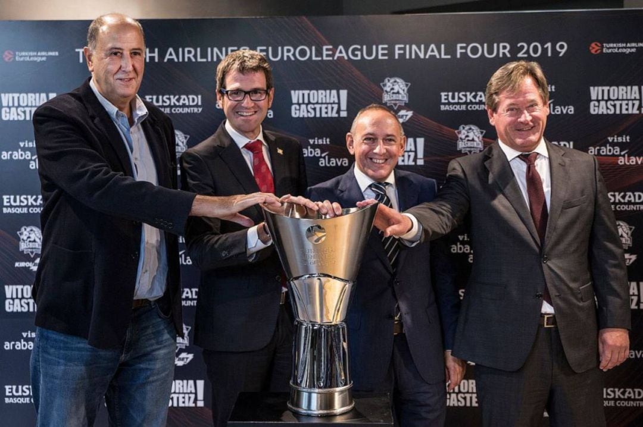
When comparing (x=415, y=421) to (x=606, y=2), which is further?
(x=606, y=2)

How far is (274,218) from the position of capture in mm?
1678

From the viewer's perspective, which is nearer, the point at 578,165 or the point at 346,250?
the point at 346,250

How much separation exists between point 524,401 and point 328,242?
130cm

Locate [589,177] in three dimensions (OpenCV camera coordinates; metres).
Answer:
(1.08, -0.14, 2.60)

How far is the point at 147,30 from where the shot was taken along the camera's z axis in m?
3.43

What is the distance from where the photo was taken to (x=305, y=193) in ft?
9.15

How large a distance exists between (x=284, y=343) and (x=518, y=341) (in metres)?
0.91

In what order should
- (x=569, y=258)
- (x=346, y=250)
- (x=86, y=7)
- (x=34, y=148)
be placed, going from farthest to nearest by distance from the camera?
(x=86, y=7) → (x=34, y=148) → (x=569, y=258) → (x=346, y=250)

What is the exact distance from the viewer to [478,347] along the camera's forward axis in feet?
8.31

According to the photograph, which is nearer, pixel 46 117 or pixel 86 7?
pixel 46 117

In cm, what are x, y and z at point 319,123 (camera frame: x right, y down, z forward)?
(-1, -48, 342)

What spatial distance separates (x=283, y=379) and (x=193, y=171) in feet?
2.94

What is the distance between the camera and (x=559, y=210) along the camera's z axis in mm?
2506

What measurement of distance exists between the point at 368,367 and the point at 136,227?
103 centimetres

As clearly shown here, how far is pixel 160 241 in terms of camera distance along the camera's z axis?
7.64 feet

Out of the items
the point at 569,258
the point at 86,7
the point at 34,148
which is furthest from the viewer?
the point at 86,7

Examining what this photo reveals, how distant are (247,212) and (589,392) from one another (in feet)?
4.93

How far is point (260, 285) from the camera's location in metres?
2.52

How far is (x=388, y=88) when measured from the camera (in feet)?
11.1

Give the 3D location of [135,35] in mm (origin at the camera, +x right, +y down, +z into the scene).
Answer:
(-649, -620, 2254)

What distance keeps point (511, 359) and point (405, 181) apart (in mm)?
831

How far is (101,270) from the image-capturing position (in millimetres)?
2096
